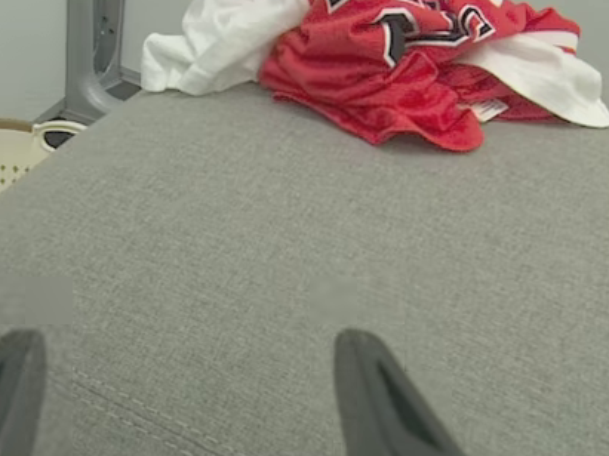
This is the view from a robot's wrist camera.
<question>Out of the garment at [388, 40] and point [562, 310], which is closer in?</question>
<answer>Point [562, 310].</answer>
<question>I need the actual distance from point [517, 171] to the garment at [388, 40], not the on-screen one. In cm, please.</question>
<answer>9.6 centimeters.</answer>
<question>What is the distance between the camera and point [206, 286] in cm?</question>
<answer>29.7 centimeters.</answer>
<question>Tell me the distance between the camera and point [412, 73]. In cm, please.</question>
<answer>40.9 centimeters.</answer>
